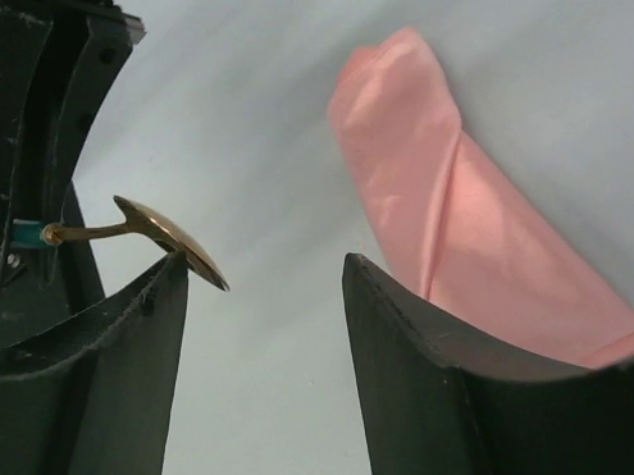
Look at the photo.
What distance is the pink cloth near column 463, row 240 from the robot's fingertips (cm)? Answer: Something like 17.9 cm.
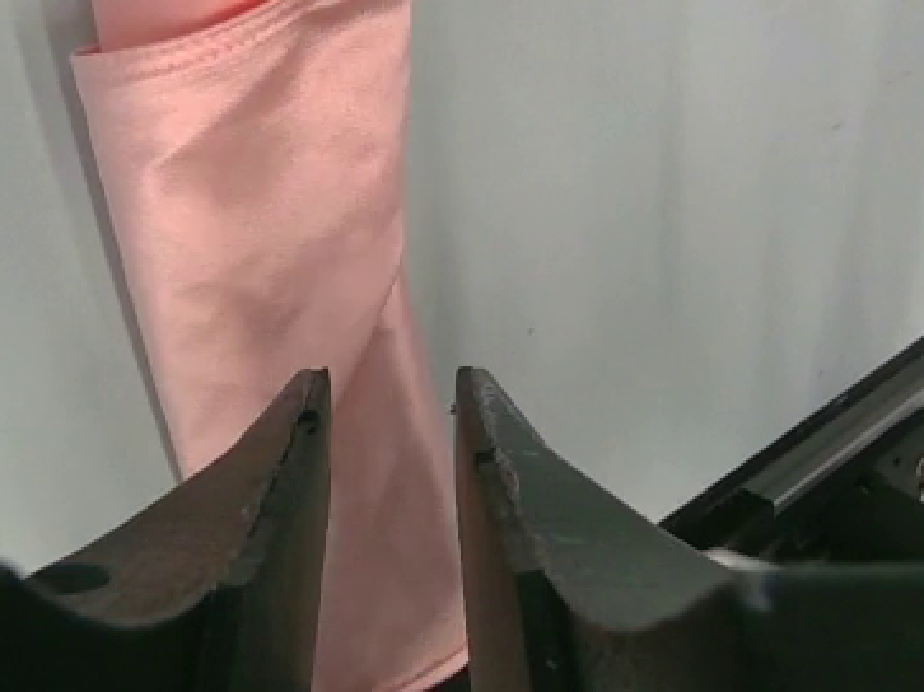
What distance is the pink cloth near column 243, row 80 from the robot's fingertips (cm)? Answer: Something like 10.8 cm.
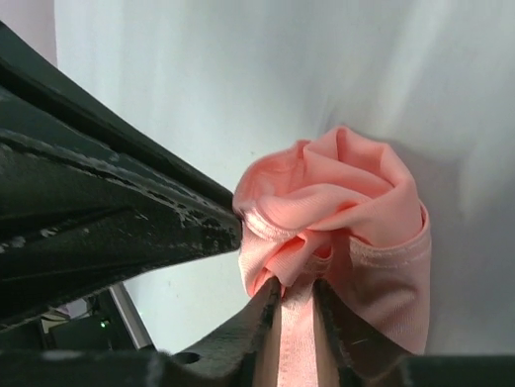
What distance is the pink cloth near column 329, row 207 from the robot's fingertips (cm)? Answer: Something like 4.3 cm.
